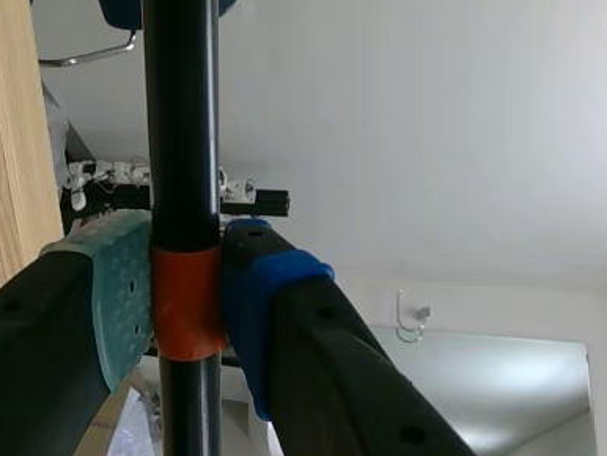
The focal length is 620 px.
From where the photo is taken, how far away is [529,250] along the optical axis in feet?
7.563

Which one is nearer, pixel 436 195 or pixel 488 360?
pixel 436 195

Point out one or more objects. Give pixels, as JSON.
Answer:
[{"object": "rod", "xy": [178, 35]}]

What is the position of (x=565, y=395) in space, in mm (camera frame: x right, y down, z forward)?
(1001, 645, 2460)

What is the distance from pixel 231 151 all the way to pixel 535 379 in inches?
59.37

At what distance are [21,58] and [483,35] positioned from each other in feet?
3.790

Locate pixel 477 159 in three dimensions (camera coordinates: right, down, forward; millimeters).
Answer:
(502, -200, 1847)

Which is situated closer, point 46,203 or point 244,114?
point 46,203

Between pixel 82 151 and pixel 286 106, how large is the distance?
737 mm

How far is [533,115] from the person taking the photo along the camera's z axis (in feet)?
5.401

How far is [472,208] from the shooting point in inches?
82.23

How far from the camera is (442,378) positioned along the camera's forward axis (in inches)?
100.31

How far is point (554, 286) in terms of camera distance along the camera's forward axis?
8.387 ft

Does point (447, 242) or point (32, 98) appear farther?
point (447, 242)

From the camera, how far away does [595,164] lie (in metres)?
1.801

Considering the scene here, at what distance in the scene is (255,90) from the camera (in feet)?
5.466

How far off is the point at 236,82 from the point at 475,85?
0.611m

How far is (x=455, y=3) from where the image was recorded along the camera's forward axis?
134.9 centimetres
